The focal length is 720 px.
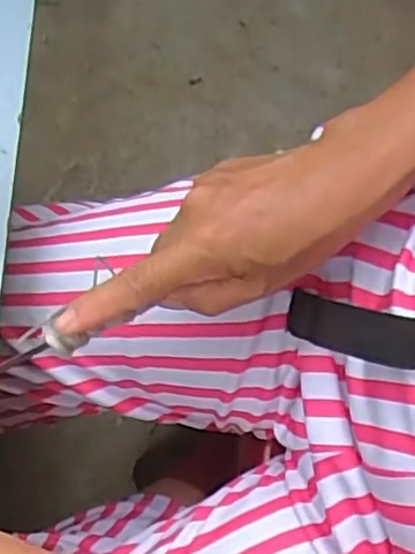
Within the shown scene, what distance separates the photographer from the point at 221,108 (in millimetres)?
1057

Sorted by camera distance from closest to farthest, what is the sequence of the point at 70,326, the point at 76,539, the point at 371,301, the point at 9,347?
1. the point at 70,326
2. the point at 371,301
3. the point at 9,347
4. the point at 76,539

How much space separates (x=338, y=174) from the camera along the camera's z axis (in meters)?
0.333

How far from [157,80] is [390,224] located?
786mm

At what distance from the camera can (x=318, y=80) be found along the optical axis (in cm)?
109.4

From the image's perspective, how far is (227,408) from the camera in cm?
44.6

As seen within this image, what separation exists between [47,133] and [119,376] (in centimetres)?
62.5

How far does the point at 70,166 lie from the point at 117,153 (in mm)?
74

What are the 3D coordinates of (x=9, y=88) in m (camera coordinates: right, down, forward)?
(-0.114, -0.109, 0.404)

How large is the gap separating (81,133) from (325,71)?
14.75 inches

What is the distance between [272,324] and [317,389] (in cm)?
5.3

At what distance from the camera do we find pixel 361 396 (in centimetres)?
36.1

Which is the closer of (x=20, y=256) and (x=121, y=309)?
(x=121, y=309)

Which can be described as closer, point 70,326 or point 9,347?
point 70,326

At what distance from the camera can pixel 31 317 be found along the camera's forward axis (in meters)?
0.439

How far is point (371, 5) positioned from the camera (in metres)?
1.160

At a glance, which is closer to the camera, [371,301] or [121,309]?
[121,309]

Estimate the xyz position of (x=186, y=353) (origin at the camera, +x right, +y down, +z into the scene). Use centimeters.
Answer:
(-1.3, 4.5, 43.2)

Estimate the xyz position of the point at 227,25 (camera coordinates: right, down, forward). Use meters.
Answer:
(0.029, -0.381, 1.096)

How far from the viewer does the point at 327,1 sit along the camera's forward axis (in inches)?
45.21

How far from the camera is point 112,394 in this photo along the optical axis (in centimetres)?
45.8

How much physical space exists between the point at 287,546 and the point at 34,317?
0.644 ft

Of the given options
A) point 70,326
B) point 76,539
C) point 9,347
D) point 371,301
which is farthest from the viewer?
point 76,539
